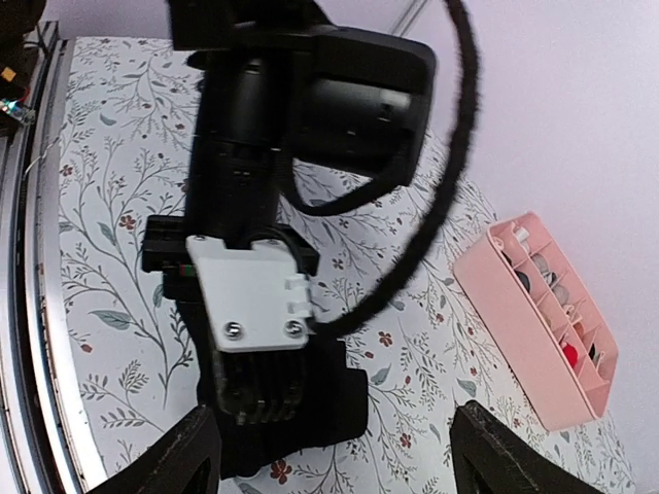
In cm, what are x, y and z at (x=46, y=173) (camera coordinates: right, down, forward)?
(-27.7, -6.9, 25.9)

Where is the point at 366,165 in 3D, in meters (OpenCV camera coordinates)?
(0.016, -0.035, 0.153)

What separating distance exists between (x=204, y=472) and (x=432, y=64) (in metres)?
0.167

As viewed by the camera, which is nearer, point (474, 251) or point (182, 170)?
point (182, 170)

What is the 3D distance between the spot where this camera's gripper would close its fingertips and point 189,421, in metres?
0.041

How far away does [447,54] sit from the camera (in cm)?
67.5

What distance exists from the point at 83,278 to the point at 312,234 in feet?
0.767

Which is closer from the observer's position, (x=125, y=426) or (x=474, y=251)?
(x=125, y=426)

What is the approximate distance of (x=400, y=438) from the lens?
0.282 metres

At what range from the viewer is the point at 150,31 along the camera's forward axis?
19.91 inches

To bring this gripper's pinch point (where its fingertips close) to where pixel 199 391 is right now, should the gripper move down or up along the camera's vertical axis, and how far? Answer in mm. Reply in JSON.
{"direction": "down", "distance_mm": 54}

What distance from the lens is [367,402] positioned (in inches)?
10.20

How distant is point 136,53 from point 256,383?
0.533 m

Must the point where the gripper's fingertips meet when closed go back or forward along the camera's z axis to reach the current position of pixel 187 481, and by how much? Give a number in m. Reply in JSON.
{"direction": "back", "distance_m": 0.021}

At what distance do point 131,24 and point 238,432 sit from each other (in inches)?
25.86

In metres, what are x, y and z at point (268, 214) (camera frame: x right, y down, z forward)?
(-0.034, -0.016, 0.185)

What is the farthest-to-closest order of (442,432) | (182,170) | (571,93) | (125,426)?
(571,93) > (182,170) > (442,432) > (125,426)

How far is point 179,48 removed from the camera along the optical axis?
13.5 centimetres

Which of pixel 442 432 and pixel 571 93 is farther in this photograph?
pixel 571 93

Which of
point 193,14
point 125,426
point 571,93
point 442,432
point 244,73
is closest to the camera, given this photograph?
point 193,14

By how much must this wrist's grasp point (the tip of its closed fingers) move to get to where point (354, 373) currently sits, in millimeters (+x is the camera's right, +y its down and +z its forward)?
(17, 51, 174)

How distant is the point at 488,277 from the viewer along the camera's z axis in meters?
0.410

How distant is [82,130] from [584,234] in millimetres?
762

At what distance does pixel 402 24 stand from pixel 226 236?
2.622ft

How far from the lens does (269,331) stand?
13.4 cm

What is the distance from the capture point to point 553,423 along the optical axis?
0.356 metres

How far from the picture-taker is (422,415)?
307 mm
